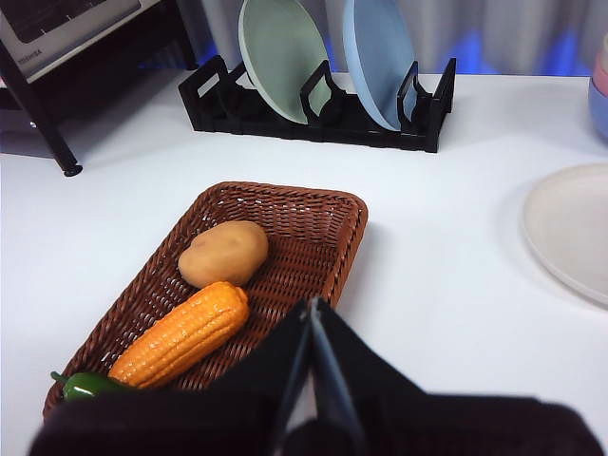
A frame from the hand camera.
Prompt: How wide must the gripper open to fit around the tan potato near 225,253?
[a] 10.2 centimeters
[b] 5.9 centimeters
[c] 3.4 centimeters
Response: b

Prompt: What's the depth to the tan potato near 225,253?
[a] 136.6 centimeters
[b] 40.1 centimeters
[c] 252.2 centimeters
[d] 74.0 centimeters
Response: b

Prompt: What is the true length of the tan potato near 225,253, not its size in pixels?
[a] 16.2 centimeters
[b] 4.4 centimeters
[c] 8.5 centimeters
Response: c

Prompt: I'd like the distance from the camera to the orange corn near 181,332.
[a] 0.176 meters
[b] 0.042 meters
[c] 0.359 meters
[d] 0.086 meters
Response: c

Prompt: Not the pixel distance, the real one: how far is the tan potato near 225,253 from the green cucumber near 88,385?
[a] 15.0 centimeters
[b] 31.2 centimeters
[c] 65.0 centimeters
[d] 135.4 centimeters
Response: a

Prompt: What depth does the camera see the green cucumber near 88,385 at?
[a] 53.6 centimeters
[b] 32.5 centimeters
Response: b

